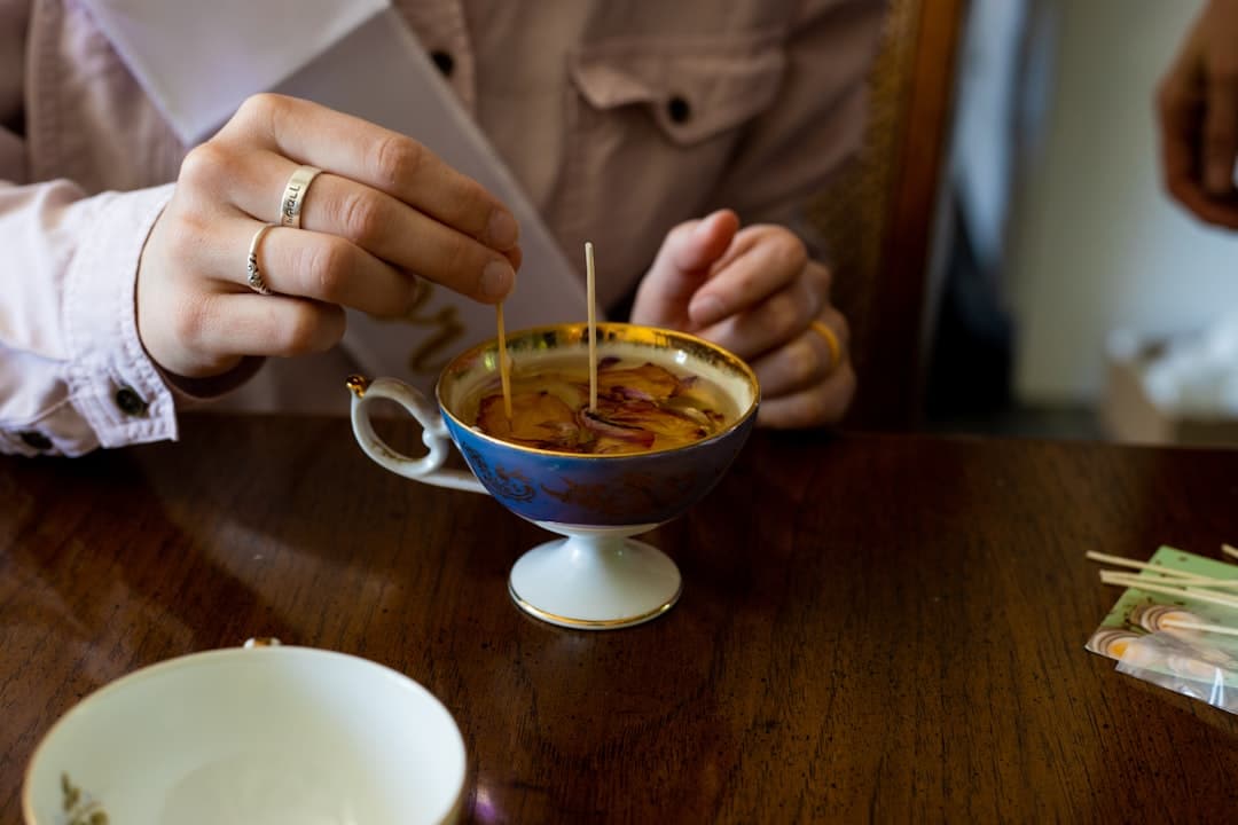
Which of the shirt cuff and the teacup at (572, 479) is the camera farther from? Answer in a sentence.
It's the shirt cuff.
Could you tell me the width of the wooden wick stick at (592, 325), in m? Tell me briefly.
Best guess: 0.002 m.
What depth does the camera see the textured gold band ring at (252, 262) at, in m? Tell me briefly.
Close to 0.503 m.
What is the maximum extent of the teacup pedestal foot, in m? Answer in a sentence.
That's around 0.052 m.
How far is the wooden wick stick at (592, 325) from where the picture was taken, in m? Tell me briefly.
0.510 m, roughly.
